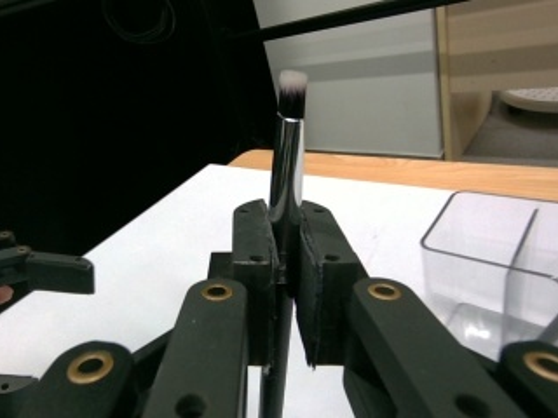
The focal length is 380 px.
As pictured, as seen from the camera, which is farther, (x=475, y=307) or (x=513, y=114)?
(x=513, y=114)

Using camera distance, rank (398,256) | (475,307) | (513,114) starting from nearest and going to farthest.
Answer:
(475,307), (398,256), (513,114)

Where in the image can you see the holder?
(525,262)

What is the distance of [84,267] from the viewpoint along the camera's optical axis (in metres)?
0.224

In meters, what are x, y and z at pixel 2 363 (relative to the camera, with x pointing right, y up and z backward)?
(-0.286, -0.160, -0.367)

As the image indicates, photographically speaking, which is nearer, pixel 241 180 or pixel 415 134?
pixel 241 180

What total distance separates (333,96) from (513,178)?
1.283 meters

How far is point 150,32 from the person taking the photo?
1366mm

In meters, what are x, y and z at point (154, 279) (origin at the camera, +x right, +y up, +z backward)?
(-0.144, -0.081, -0.425)

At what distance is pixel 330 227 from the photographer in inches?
3.73

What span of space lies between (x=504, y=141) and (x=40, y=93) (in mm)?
1742

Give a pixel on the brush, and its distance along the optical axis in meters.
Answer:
[288, 166], 0.092 meters

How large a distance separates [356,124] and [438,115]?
33.0 centimetres

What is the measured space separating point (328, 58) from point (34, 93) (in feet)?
3.568

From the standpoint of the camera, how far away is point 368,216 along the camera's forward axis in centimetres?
42.1

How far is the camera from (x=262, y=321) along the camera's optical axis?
0.081 m

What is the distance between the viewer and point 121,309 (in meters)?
0.396

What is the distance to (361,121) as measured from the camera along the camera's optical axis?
1.640 m

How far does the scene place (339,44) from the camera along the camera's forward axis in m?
1.509
